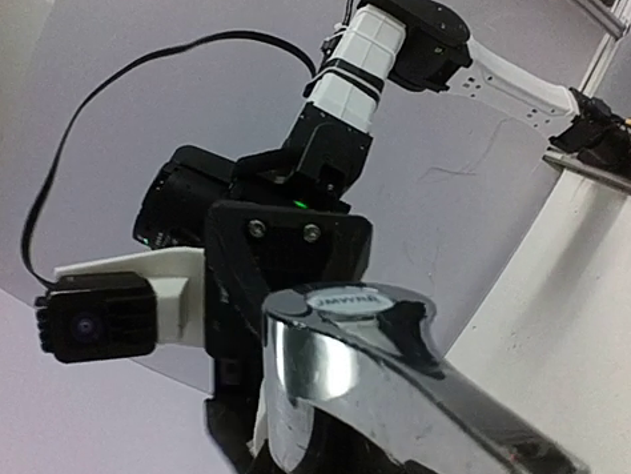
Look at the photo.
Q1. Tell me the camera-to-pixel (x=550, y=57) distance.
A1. ~70.6 centimetres

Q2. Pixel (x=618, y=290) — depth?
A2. ~51.7 centimetres

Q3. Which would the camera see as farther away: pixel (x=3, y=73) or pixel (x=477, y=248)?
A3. Pixel (x=3, y=73)

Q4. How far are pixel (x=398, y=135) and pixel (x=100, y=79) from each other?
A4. ~52.9 centimetres

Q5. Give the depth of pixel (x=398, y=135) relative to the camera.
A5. ~75.3 centimetres

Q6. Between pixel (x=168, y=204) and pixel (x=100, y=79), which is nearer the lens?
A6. Pixel (x=168, y=204)

